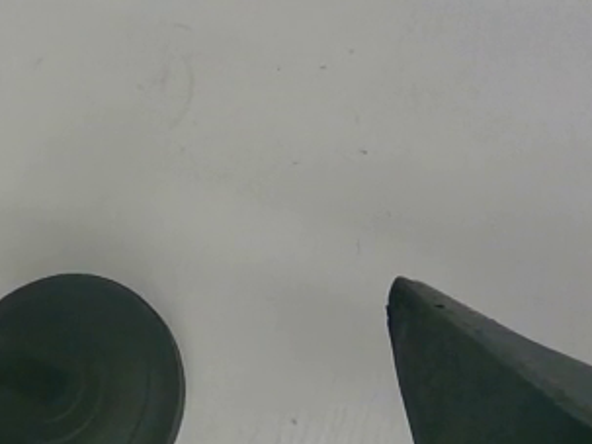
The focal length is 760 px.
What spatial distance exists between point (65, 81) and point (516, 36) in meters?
0.237

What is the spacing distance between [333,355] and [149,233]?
0.106 metres

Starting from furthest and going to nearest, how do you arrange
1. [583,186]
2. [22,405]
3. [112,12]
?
[112,12]
[583,186]
[22,405]

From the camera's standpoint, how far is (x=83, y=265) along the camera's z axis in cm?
36.7

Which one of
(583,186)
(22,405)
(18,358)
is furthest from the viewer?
(583,186)

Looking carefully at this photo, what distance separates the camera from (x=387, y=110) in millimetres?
386

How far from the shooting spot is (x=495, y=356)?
0.108 metres

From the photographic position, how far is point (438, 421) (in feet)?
0.420

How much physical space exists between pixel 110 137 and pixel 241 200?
0.268ft

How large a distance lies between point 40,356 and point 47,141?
13.8 cm

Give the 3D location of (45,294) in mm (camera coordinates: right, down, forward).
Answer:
(-120, 35, 352)

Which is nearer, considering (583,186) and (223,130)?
(583,186)

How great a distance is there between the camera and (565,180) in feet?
1.193

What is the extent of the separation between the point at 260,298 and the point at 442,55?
15.4 cm

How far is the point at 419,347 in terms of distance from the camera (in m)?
0.137

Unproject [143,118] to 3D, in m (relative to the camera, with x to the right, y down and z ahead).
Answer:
(-0.081, -0.055, 0.398)

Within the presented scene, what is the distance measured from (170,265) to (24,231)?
8.2 centimetres

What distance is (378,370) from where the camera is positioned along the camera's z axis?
1.101ft

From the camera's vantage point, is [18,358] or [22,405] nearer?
[18,358]

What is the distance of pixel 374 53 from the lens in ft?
1.314

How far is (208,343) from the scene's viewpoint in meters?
0.346

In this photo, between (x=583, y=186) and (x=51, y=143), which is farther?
(x=51, y=143)

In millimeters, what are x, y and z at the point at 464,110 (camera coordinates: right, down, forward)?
(79, -54, 383)
